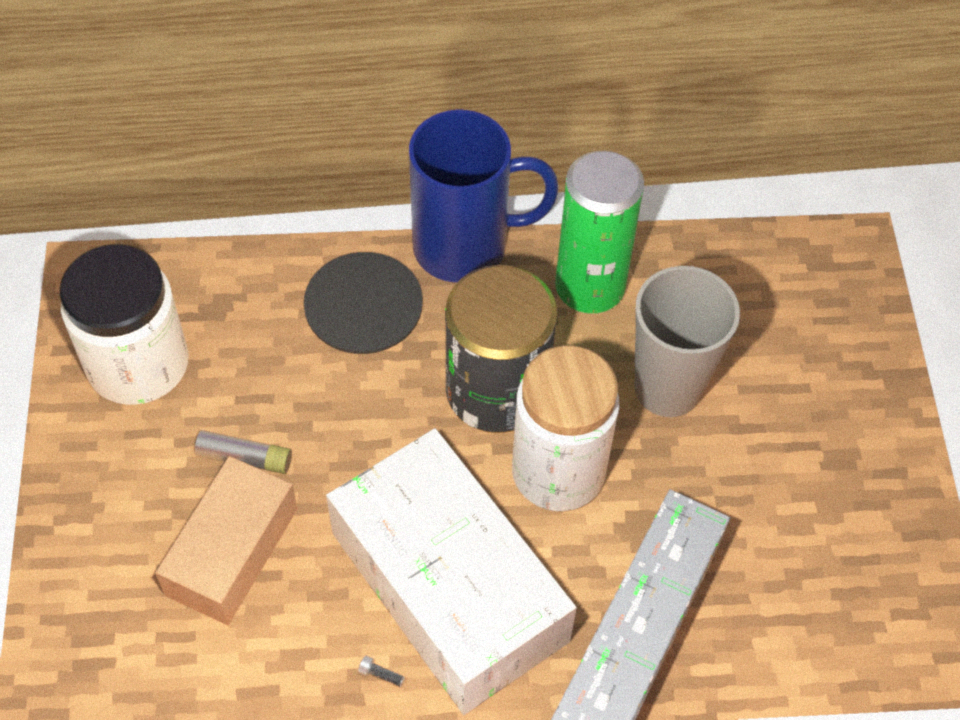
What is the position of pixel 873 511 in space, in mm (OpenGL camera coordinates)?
(273, -105, -1047)

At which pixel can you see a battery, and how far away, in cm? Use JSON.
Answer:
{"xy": [243, 451], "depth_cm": 104.3}

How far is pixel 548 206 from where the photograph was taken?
3.664ft

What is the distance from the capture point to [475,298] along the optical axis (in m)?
1.001

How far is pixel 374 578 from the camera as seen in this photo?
0.985 meters

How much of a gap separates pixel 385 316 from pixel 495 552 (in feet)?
0.773

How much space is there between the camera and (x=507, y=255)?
45.39 inches

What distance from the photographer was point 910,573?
1024 millimetres

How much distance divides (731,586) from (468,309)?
10.12 inches

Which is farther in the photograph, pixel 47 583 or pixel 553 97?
pixel 553 97

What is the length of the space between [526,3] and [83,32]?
0.621 metres

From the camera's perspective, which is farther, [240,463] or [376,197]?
[376,197]

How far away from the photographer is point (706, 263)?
1152mm

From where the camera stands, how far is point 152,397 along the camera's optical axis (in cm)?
107.2

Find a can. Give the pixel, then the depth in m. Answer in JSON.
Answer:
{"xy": [494, 342], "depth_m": 0.983}

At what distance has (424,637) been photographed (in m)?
0.945

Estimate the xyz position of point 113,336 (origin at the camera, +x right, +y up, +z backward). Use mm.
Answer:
(-243, 16, -1001)

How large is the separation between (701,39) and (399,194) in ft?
1.634

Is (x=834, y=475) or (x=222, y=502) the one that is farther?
(x=834, y=475)
